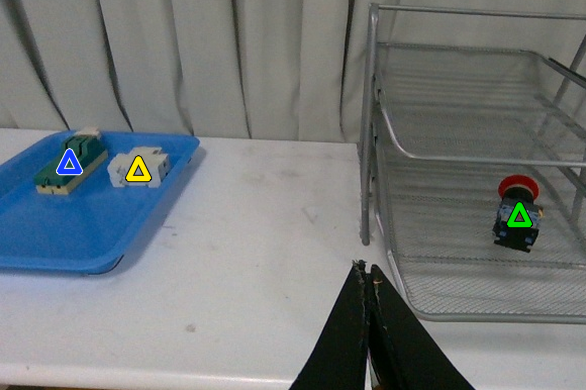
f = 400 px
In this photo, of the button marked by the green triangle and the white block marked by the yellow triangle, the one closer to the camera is the button.
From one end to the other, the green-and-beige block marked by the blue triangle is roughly 12 centimetres.
